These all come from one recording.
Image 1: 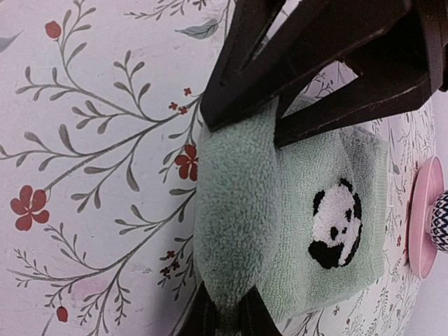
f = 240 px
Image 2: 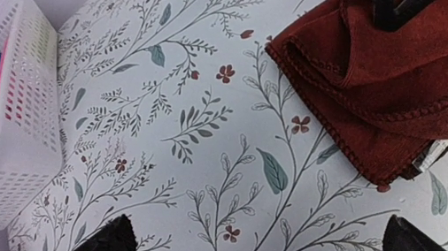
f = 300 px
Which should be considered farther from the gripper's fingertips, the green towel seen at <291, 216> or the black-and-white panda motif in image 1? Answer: the black-and-white panda motif
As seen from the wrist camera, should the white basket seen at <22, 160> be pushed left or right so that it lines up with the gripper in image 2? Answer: right
